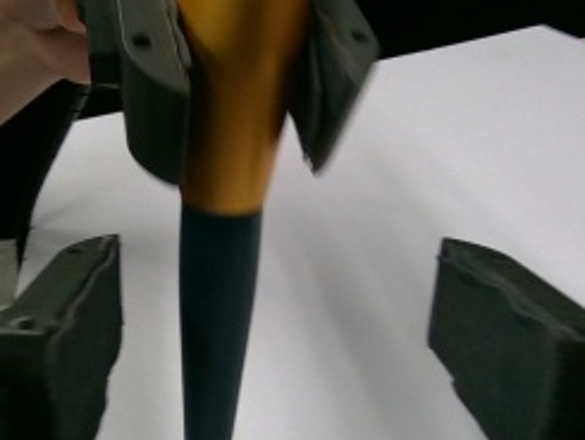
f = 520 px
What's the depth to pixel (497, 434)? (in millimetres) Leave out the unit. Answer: 81
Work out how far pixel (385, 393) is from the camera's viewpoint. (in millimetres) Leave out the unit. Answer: 222
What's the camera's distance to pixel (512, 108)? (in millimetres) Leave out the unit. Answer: 421
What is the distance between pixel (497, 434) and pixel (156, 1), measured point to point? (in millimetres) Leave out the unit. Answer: 84
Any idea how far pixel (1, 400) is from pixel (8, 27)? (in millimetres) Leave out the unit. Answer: 194
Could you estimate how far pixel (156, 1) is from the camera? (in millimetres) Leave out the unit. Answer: 81
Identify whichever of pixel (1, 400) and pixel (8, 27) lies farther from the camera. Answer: pixel (8, 27)
